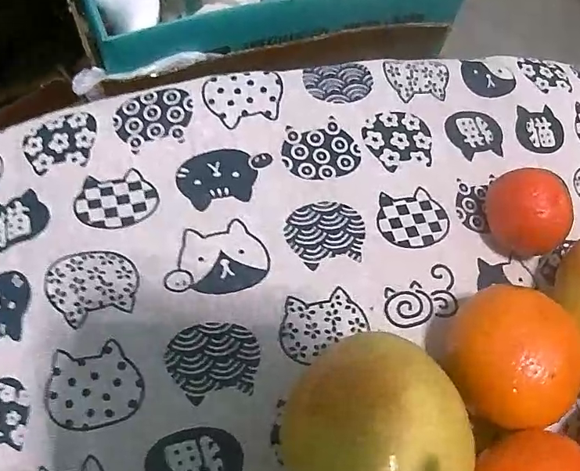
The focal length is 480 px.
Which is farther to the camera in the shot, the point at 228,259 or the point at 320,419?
the point at 228,259

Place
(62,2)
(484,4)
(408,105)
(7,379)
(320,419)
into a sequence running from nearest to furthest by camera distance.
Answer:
(320,419) < (7,379) < (408,105) < (62,2) < (484,4)

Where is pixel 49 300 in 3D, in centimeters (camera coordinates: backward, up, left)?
(-18.8, -2.4, 10.4)

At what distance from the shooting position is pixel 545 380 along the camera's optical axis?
161 millimetres

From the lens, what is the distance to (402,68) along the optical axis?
0.885 feet

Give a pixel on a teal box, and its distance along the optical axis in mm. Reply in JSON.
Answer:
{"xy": [277, 19], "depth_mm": 370}

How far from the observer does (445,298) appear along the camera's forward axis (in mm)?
229

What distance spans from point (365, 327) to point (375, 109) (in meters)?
0.124

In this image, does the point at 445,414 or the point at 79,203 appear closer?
the point at 445,414

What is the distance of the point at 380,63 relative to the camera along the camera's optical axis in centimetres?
26.8

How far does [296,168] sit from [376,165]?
0.044m

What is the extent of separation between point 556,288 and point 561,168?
0.108 metres

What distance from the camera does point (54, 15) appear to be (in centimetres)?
48.1

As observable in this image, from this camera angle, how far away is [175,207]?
0.228 m

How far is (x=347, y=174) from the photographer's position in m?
0.251

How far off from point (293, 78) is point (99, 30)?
178 millimetres

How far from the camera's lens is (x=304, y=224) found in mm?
235

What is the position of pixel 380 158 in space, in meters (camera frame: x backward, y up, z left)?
(-0.256, 0.043, -0.048)
